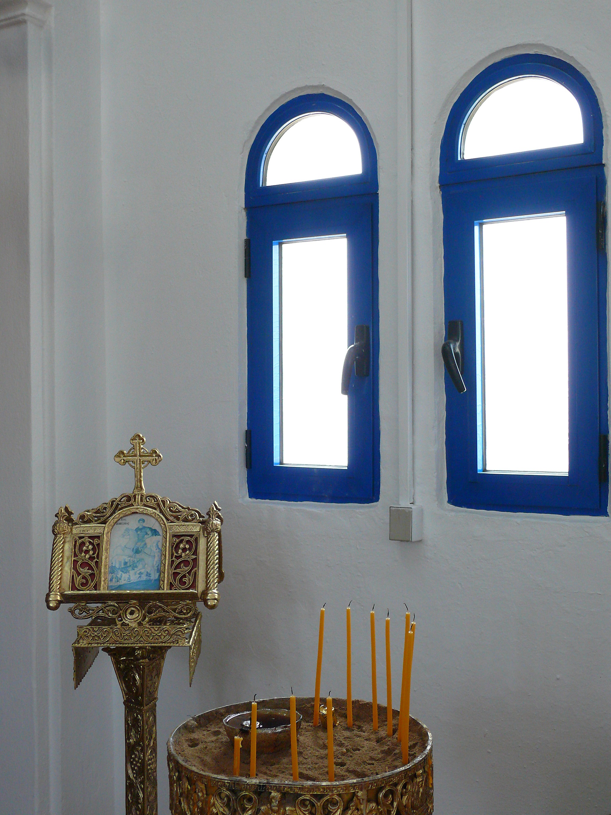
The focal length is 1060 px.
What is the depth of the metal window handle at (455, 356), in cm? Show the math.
Endpoints: (455, 320), (459, 393)
Actual size ≈ 16.3 cm
Size in pixels = √((459 - 455)² + (393 - 320)²) = 73 px
Distance from the camera = focal length · actual size / size in pixels = 1060 · 16.3 / 73 = 236.7 cm
